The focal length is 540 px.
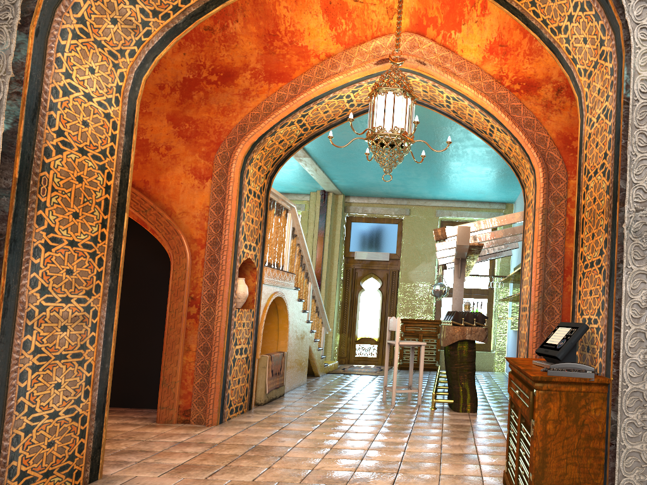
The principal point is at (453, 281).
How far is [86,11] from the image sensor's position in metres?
3.58

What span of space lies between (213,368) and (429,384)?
5287 millimetres

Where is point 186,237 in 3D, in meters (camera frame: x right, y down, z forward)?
(-3.17, -0.51, 6.36)

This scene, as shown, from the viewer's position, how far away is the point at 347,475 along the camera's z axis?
178 inches

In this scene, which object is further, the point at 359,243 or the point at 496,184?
the point at 359,243

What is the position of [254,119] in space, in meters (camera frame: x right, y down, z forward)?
(-2.42, -1.94, 6.44)

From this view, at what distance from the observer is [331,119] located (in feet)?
24.1

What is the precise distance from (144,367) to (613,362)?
6374 mm

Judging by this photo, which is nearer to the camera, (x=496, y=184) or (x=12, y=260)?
(x=12, y=260)

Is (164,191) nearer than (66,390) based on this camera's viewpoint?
No

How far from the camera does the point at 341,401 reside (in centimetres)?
827

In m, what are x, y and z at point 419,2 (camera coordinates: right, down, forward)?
(-0.45, -3.21, 6.18)

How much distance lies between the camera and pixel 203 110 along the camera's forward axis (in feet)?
21.2

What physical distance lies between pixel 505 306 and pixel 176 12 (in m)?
10.9

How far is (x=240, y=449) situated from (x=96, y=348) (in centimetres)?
173

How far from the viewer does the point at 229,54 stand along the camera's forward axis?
21.2 ft

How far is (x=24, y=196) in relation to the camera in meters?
3.26

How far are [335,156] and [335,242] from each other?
11.8 ft

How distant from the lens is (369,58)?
6.41 metres

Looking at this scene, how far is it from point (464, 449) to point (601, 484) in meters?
2.57

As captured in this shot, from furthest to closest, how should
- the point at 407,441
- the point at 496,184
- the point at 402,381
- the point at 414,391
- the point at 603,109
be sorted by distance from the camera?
the point at 496,184, the point at 402,381, the point at 414,391, the point at 407,441, the point at 603,109

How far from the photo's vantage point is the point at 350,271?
14262 mm

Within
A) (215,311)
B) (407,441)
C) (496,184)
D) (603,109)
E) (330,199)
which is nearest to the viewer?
(603,109)
